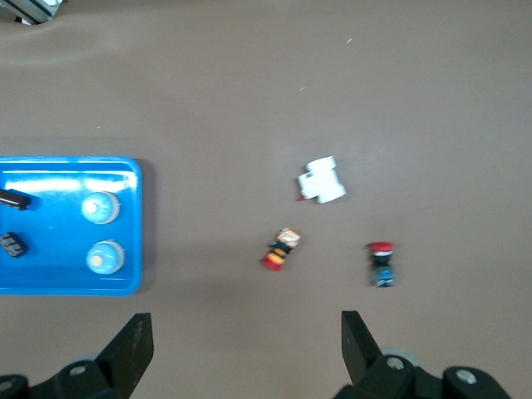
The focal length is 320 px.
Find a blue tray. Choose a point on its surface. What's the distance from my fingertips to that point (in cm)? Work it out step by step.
Where the fingertips would meet: at (246, 317), depth ≈ 16.4 cm
Blue tray: at (58, 236), depth ≈ 63.3 cm
Ahead = object depth - fingertip depth = 63.3 - 16.4 = 46.9 cm
Right of the fingertips ≈ -40.5 cm
Down from the fingertips ≈ 1.1 cm
Total distance = sqrt(ahead^2 + right^2 + down^2) = sqrt(46.9^2 + (-40.5)^2 + 1.1^2) = 62.0 cm
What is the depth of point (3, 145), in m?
0.64
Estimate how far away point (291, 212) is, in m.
0.61
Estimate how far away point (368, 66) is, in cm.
60.5
